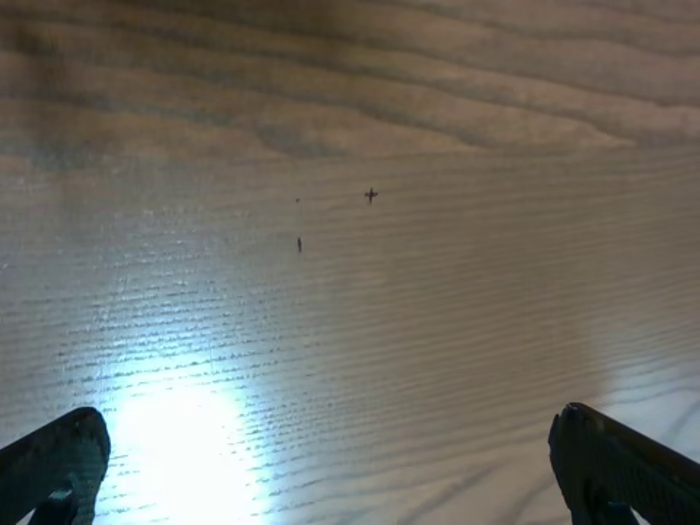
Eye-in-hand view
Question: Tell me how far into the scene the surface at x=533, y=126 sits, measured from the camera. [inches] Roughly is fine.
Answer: 9 inches

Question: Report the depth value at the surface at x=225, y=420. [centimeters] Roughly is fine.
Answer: 20 centimeters

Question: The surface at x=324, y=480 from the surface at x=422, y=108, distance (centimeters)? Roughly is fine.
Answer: 18 centimeters

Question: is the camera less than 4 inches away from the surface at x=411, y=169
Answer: no

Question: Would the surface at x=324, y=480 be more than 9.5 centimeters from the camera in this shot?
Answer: yes

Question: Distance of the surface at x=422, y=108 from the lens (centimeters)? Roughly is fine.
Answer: 21 centimeters

